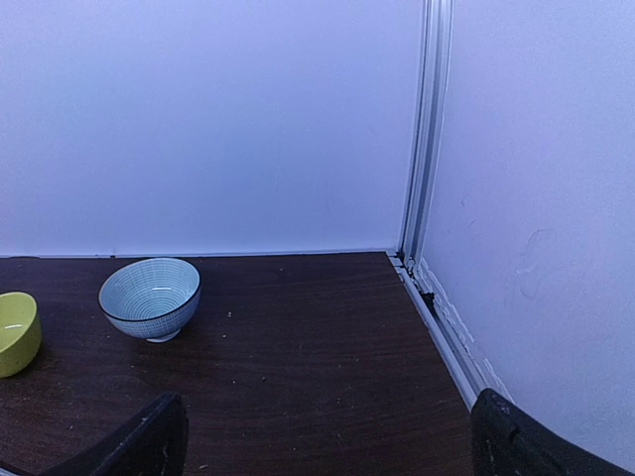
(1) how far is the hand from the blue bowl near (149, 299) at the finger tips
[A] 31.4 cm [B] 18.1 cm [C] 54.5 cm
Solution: [A]
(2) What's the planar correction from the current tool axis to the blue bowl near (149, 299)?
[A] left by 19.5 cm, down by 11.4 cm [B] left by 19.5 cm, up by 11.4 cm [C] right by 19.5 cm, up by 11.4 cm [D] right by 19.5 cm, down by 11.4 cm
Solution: [A]
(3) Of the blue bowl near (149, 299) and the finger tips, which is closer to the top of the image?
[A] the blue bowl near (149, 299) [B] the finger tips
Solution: [A]
